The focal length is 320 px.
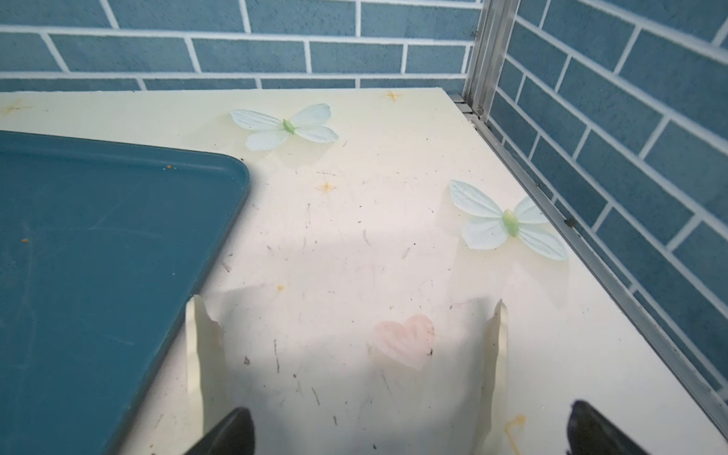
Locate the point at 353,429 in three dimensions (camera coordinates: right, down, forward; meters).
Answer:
(-0.004, 0.093, 0.155)

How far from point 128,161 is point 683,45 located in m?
0.437

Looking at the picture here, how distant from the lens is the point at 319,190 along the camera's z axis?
0.279 metres

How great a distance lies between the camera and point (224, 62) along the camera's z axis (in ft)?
1.314

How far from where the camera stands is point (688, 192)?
0.697ft

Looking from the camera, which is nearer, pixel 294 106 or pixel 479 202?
pixel 479 202

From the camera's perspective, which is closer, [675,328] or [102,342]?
[102,342]

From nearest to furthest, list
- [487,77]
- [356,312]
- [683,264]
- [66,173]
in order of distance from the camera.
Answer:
[356,312] < [683,264] < [66,173] < [487,77]

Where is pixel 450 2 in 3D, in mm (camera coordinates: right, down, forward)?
(110, -262, 395)

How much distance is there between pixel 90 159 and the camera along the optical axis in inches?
11.43

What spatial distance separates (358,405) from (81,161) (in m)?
0.287

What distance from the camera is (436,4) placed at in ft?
1.295

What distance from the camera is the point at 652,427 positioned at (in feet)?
0.494

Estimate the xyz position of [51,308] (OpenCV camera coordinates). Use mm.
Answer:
(-166, 41, 194)

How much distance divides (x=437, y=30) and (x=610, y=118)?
0.241m

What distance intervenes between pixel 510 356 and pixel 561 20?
13.02 inches

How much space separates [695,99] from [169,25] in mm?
480

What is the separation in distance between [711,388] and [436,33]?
0.444 metres

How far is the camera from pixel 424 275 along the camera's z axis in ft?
0.720

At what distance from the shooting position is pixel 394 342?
185 millimetres

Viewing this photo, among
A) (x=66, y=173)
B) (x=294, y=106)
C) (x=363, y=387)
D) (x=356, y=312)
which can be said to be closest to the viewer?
(x=363, y=387)

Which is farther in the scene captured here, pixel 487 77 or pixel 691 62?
pixel 487 77

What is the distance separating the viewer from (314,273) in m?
0.220
